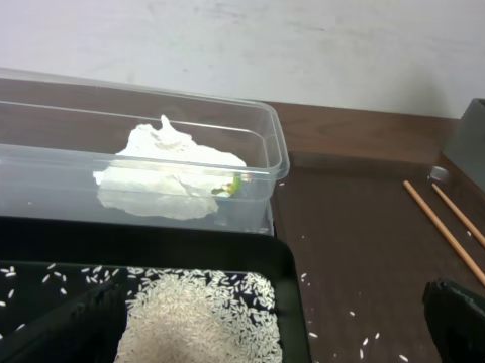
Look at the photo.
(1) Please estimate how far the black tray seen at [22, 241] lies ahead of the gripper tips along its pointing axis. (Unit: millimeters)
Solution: About 133 mm.
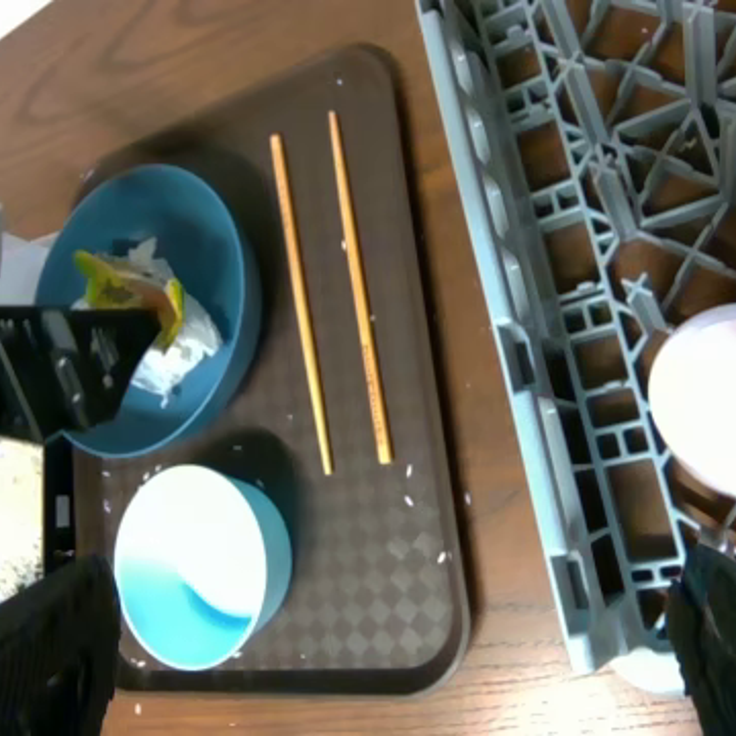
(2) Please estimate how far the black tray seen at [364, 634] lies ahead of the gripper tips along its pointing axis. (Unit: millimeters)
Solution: About 217 mm.
